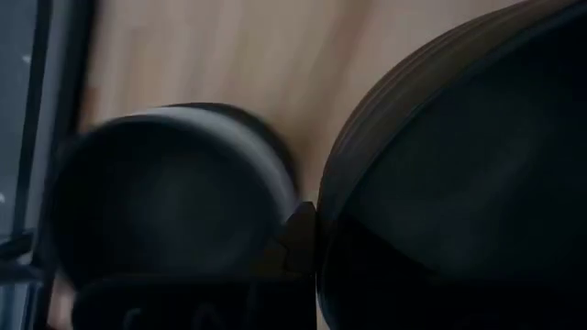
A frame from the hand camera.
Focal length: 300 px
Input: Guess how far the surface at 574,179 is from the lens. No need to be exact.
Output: Roughly 0.13 meters.
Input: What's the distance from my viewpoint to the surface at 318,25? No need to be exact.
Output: Roughly 0.28 meters.
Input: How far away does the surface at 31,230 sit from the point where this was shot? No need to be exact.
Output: Roughly 0.38 meters.
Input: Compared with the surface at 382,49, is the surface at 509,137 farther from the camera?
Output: No.
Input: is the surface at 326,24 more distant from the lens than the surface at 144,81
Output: No.
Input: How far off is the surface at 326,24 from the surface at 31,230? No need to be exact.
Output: Roughly 0.44 meters.
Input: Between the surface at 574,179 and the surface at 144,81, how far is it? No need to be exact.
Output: Roughly 0.36 meters.
